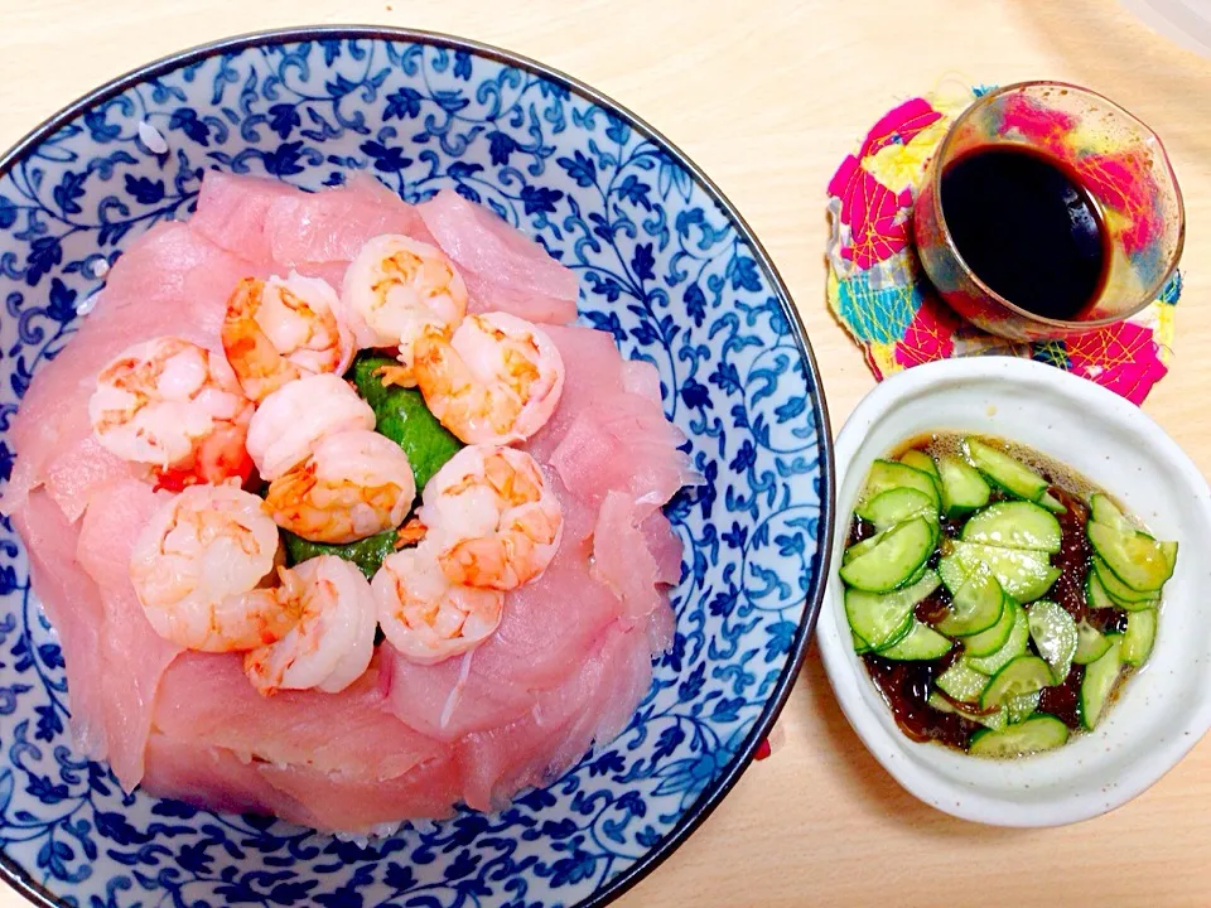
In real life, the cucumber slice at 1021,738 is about 1.1 inches long.
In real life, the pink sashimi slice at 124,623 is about 3.1 inches long.
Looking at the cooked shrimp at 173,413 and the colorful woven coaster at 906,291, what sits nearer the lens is the cooked shrimp.
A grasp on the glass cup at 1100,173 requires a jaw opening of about 3.0 inches.
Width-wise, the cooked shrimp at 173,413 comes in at 1.8 inches.
